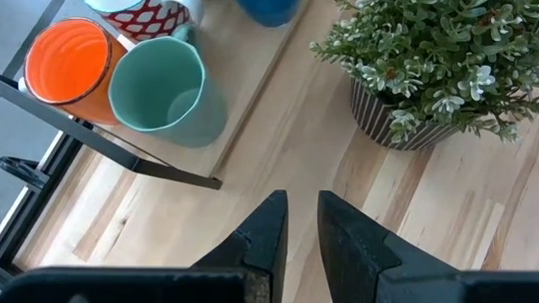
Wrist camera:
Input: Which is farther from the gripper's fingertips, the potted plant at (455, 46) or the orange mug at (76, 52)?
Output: orange mug
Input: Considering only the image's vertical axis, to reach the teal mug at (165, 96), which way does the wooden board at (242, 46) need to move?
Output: down
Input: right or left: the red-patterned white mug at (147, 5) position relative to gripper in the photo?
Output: left
